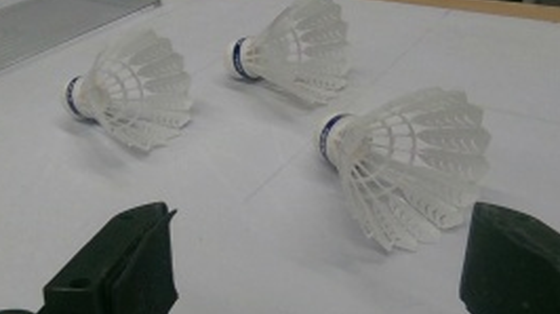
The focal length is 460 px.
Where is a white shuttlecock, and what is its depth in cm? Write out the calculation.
Position in the image: (293, 55)
Endpoints: (273, 21), (324, 101)
Span in pixels = sqrt((324 - 273)^2 + (101 - 21)^2) = 95 px
Actual span: about 5.5 cm
Distance = focal length * actual span / span in pixels = 460 * 5.5 / 95 = 26.6 cm
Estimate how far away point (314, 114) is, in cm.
27.1
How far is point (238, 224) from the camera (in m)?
0.206
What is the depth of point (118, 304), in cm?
7.4
